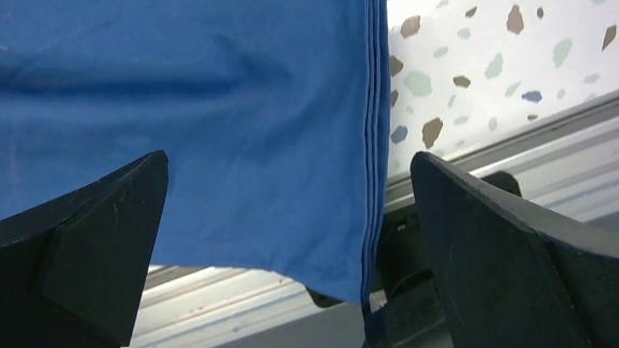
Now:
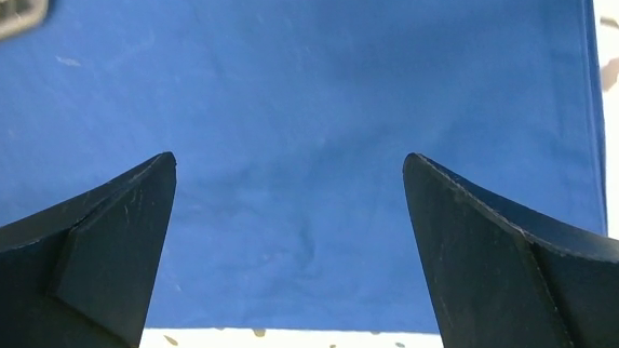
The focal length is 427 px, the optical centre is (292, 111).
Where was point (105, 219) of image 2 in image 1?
on the gripper
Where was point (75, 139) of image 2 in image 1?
out of view
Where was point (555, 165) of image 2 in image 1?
out of view
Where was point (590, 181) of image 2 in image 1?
out of view
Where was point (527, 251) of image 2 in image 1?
on the gripper
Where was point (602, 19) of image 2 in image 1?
out of view
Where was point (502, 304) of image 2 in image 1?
on the gripper
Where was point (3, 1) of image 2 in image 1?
out of view
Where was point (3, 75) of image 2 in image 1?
out of view
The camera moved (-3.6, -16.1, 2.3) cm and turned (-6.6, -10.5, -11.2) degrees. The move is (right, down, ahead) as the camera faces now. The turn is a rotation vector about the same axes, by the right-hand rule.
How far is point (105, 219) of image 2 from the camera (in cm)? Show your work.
Same point in image 1: it moves with the camera, so can't triangulate
Estimated depth ≈ 9.3 cm
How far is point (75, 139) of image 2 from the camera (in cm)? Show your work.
Same point in image 1: out of view, so can't triangulate
Estimated depth ≈ 29.0 cm
